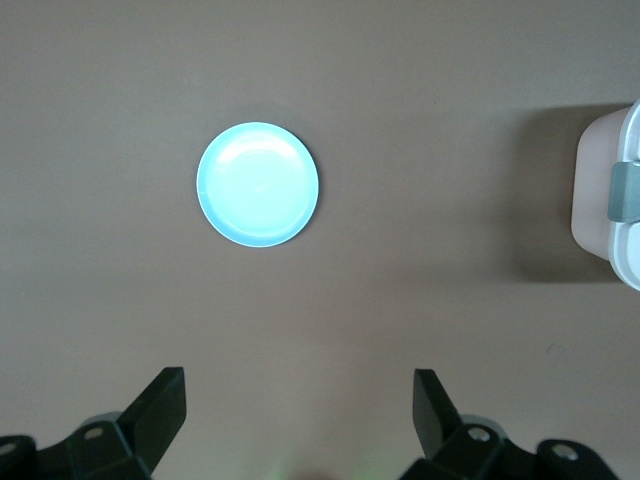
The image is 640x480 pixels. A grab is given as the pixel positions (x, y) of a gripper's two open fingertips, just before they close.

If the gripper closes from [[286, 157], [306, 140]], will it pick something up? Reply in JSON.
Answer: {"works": true}

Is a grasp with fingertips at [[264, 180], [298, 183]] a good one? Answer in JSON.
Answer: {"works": false, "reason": "misses"}

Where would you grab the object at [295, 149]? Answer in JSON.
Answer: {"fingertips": [[246, 117], [251, 143]]}

